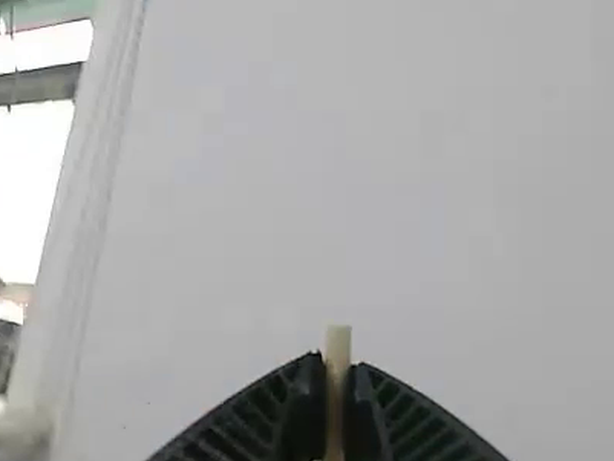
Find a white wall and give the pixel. (570, 97)
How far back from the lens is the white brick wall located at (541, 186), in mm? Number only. No white brick wall visible
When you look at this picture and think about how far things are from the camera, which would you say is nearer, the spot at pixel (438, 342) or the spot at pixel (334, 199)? spot at pixel (438, 342)
